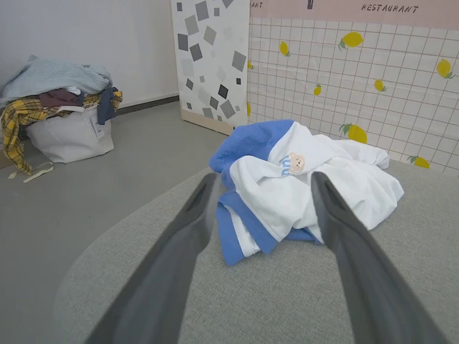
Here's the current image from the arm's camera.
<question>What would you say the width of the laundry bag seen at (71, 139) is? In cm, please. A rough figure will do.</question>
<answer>about 23cm</answer>
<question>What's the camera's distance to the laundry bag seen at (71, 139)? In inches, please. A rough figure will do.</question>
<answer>about 44in</answer>
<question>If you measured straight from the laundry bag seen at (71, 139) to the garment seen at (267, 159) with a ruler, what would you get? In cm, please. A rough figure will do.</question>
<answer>about 121cm</answer>
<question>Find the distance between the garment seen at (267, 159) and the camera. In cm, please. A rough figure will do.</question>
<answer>about 31cm</answer>
